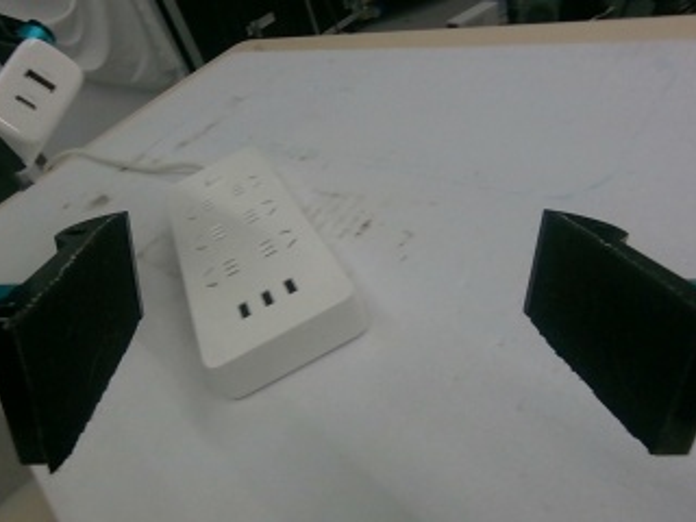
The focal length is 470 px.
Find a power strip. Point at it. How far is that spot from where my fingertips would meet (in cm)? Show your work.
Where the fingertips would meet: at (332, 288), depth: about 11.2 cm
Power strip: at (277, 312), depth: about 24.6 cm
Ahead = object depth - fingertip depth = 24.6 - 11.2 = 13.4 cm
Right of the fingertips: about -1.8 cm
Down from the fingertips: about 2.0 cm
Distance = sqrt(ahead^2 + right^2 + down^2) = sqrt(13.4^2 + (-1.8)^2 + 2.0^2) = 13.7 cm
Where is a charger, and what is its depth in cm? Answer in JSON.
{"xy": [29, 96], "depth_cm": 20.0}
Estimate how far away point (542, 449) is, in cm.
18.5
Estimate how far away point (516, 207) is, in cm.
28.4
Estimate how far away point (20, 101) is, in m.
0.197
